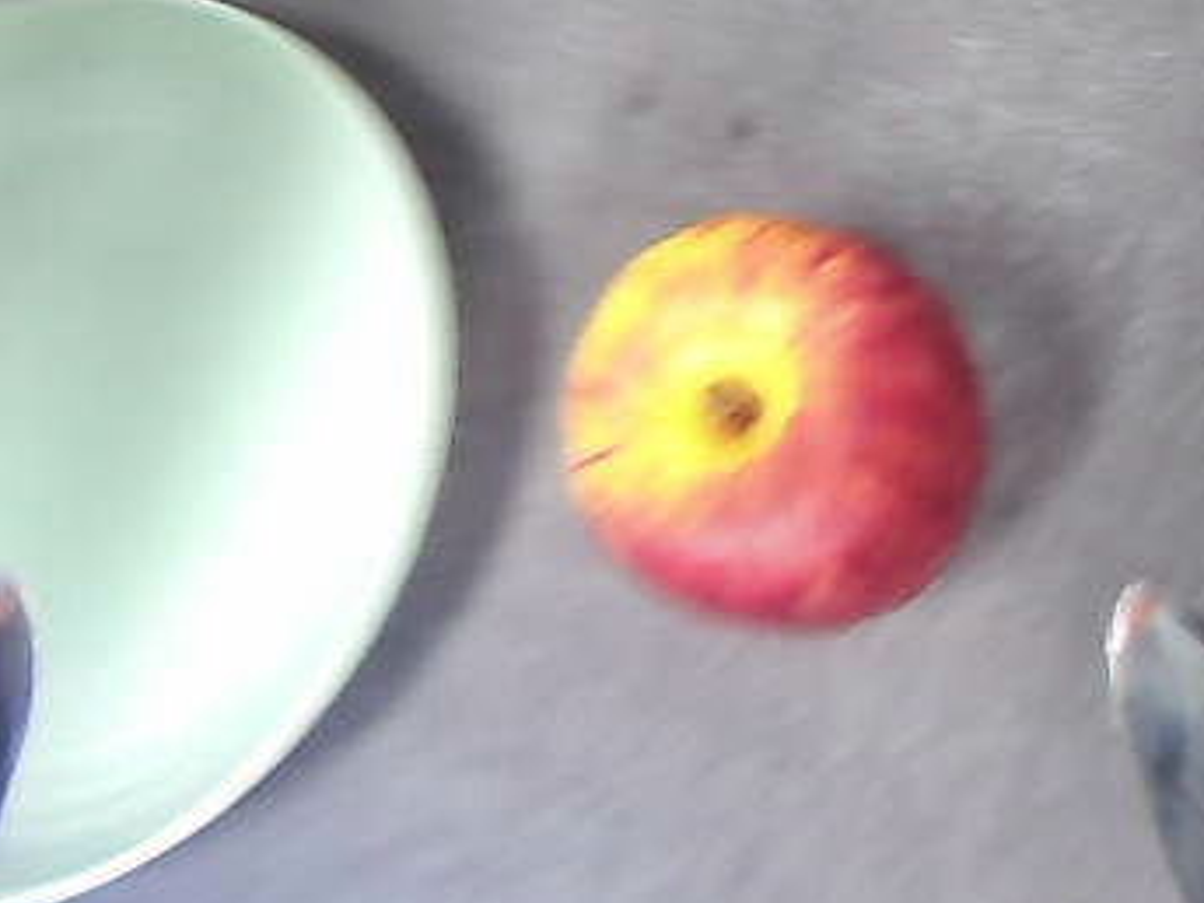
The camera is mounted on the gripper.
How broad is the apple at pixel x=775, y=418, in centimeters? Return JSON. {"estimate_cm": 7.0}
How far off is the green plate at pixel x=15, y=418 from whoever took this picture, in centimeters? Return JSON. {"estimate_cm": 36.1}
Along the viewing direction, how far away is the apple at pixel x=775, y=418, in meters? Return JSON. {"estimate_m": 0.249}
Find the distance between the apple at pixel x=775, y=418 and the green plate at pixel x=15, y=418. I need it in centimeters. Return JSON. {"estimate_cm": 19.6}
